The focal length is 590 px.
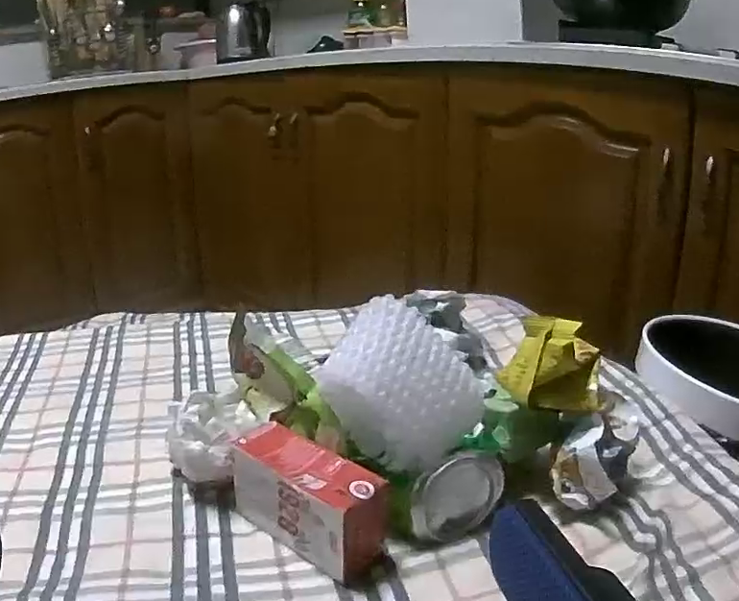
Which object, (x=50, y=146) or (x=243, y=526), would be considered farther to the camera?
(x=50, y=146)

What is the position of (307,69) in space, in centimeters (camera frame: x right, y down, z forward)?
(-12.6, -53.2, 130.4)

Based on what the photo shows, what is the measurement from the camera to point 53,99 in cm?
126.7

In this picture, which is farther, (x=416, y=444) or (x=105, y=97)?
(x=105, y=97)

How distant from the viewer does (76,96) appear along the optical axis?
4.290 feet

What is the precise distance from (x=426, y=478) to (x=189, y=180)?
4.863ft

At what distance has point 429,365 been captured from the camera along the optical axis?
30.2 centimetres

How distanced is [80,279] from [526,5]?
1.314 metres

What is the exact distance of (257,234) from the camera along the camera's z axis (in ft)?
5.215

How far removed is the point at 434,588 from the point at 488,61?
89.5 cm

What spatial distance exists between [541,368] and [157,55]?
5.978 ft

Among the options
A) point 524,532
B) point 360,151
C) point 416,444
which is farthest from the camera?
point 360,151

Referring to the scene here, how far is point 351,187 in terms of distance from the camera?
1.296 metres

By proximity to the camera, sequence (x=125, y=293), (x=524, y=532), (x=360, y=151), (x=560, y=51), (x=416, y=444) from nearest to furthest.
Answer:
(x=524, y=532) → (x=416, y=444) → (x=560, y=51) → (x=360, y=151) → (x=125, y=293)

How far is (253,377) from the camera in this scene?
0.371m

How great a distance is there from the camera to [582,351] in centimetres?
33.6

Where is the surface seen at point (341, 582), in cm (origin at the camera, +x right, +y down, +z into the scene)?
(-1.0, 13.9, 27.4)

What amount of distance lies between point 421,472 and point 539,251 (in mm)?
756

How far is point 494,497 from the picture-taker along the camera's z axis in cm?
32.1

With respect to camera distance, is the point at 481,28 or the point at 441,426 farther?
the point at 481,28

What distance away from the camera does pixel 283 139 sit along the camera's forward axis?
142.1 centimetres

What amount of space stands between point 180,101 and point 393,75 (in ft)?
2.290

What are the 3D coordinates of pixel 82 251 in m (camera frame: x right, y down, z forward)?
(-0.737, -0.135, 1.418)
